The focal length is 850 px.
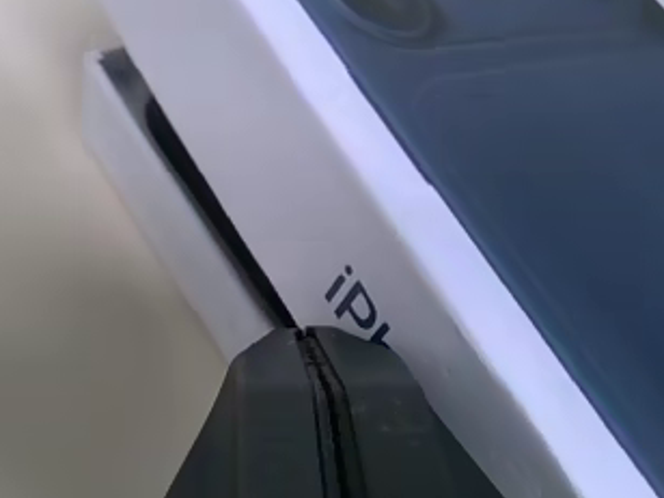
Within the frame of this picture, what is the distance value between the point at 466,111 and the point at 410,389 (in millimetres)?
43

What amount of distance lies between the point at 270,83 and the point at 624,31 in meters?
0.07

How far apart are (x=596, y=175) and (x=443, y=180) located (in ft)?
0.09

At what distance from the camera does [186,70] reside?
0.12m

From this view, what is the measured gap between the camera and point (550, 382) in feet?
0.29

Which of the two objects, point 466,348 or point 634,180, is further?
point 634,180

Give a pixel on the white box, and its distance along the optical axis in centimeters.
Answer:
[164, 188], 14.5 centimeters

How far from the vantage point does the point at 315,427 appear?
7.5 centimetres

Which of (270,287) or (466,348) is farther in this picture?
(270,287)

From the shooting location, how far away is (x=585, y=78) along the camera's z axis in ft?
0.43

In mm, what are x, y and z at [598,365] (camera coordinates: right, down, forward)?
(28, 13, 94)

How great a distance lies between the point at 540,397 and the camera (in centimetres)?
8.7

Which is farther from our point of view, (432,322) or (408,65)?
(408,65)

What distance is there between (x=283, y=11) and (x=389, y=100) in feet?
0.06

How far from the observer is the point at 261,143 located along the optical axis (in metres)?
0.11

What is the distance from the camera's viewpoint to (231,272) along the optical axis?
0.413 ft

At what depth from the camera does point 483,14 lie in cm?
12.9

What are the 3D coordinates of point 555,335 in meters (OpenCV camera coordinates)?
(0.023, 0.009, 0.093)
